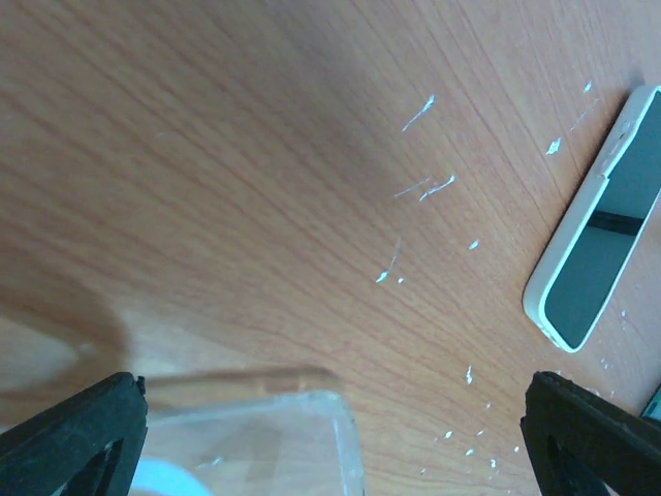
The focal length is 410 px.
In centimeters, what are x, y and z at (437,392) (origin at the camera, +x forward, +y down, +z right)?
(18.7, 6.6, 5.1)

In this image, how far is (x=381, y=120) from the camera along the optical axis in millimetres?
132

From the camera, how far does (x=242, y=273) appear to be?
11.6 centimetres

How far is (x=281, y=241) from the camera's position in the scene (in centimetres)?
12.1

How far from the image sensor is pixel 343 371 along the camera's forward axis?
0.149 m

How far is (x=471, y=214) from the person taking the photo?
0.172m

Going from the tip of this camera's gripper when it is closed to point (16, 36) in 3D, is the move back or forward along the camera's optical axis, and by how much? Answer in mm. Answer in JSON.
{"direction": "back", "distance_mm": 18}

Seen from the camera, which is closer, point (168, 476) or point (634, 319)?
point (168, 476)

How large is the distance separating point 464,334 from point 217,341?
0.399ft

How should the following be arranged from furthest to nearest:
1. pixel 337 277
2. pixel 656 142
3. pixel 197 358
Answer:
pixel 656 142 > pixel 337 277 > pixel 197 358

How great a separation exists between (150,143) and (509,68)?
14.4cm

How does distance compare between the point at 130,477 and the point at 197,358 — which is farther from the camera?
the point at 197,358

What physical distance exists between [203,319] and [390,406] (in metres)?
0.096

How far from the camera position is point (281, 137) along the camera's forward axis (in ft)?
0.372

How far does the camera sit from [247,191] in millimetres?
111

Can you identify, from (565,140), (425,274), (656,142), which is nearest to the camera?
(425,274)

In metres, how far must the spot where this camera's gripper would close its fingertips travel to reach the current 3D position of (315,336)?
0.043

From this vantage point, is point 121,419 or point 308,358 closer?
point 121,419

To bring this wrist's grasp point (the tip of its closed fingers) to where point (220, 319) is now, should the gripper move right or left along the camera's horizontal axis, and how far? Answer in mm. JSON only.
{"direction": "left", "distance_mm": 32}

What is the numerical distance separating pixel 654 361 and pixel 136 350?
481 mm

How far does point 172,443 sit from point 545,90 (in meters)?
0.204

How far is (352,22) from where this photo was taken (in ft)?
0.386

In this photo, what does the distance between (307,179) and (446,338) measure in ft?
0.344

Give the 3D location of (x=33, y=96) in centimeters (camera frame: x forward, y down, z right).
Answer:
(8.0, -3.1, -5.9)

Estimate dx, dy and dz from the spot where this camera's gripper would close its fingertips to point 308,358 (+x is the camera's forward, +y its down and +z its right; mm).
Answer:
(42, 2, -8)

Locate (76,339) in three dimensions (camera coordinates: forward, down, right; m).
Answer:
(0.095, 0.021, -0.059)

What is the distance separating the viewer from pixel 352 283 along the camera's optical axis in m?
0.141
